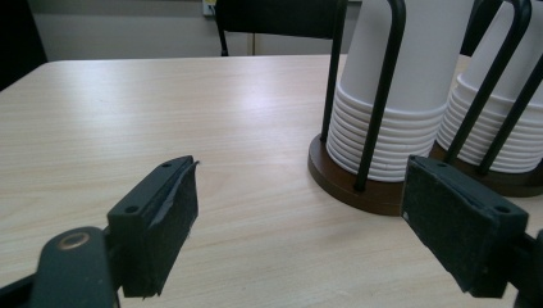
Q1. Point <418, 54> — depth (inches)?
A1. 6.0

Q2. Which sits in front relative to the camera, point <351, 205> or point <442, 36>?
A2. point <442, 36>

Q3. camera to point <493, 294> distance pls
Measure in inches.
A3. 2.7

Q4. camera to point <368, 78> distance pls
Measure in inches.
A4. 6.6

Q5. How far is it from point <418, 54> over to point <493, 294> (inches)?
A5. 4.9

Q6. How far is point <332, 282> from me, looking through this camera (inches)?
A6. 5.5

